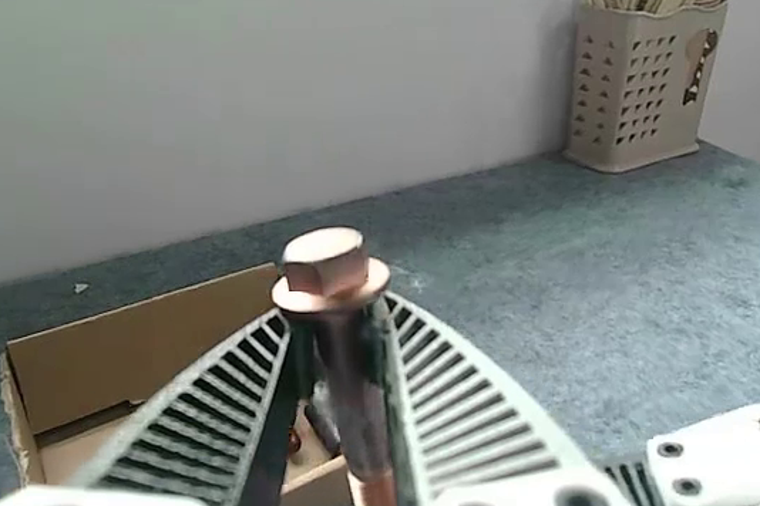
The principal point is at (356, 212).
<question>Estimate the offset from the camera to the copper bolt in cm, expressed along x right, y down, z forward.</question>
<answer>(-0.2, 2.8, 11.3)</answer>
